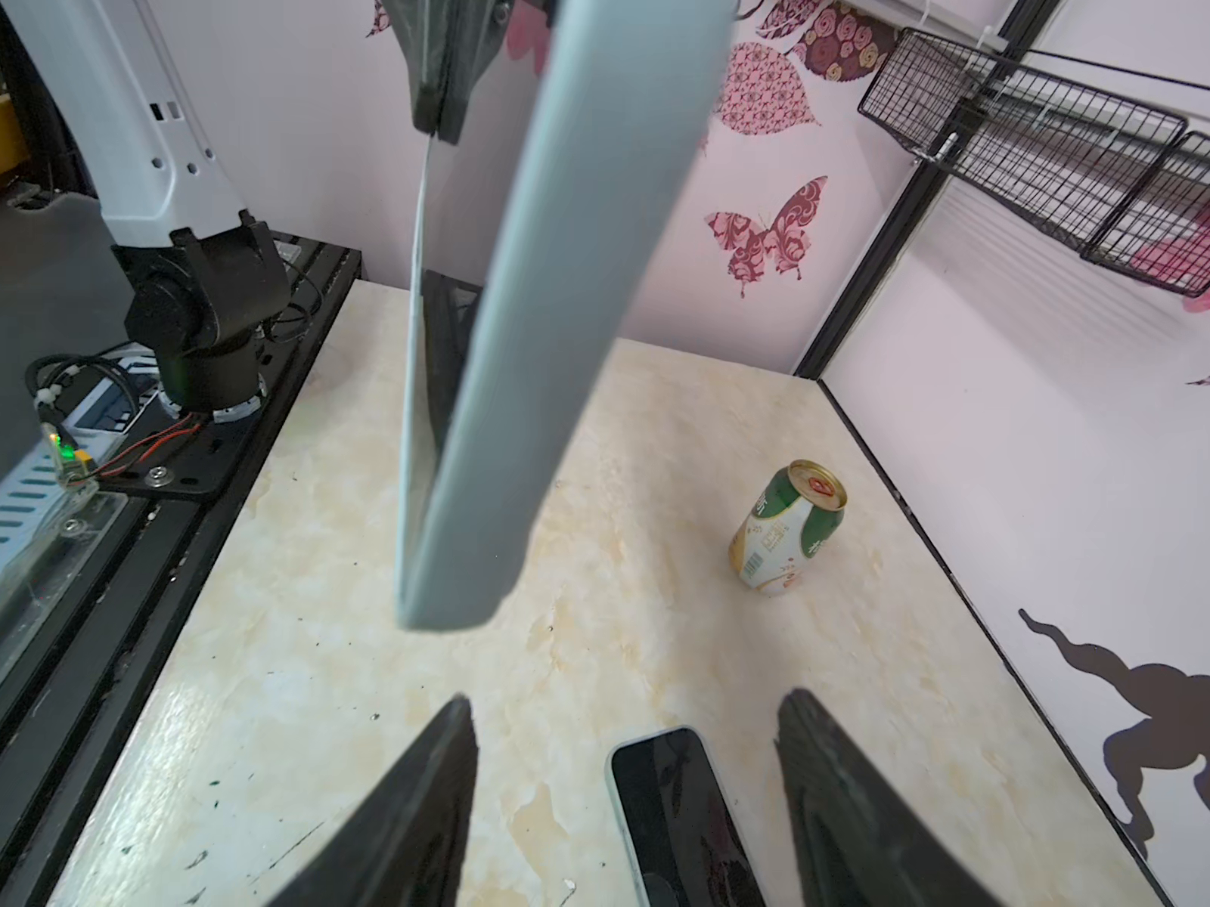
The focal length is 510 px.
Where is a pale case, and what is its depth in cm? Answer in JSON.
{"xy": [667, 817], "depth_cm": 31.7}
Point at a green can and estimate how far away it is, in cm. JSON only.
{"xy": [788, 525], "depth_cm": 42.8}
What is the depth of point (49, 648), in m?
0.282
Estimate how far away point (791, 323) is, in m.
0.865
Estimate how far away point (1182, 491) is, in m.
0.457
